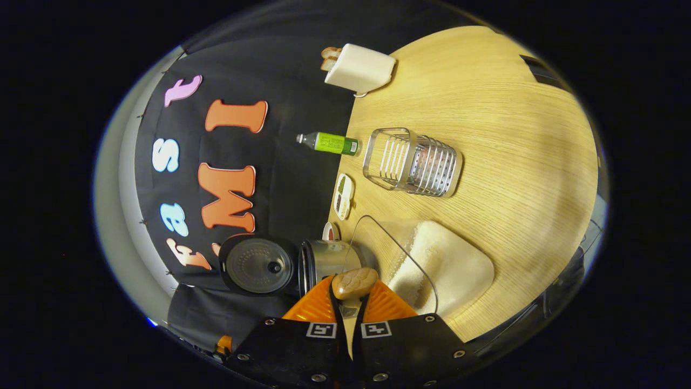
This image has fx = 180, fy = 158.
- Judging from the image, how far is the point at 442,244 from the point at 278,259? Answer in metres.
= 0.448
- Judging from the image, how far is the point at 269,309 from the point at 438,172? Answer in metres.
= 1.276
- Judging from the image, how far is the point at 302,236 from the point at 289,126? Answer in metres.
= 0.658
- How far away does the point at 278,259 sit from the point where this was shot? Answer in metres.
= 0.463
- Tell me how far into the scene the point at 438,172 sits, measured from the camera. Answer in metres.
= 0.175
- Determine whether the point at 302,236 or the point at 289,126 is closer to the camera.
= point at 289,126
- What is the depth value of the point at 269,309? Answer in metres.
= 0.849
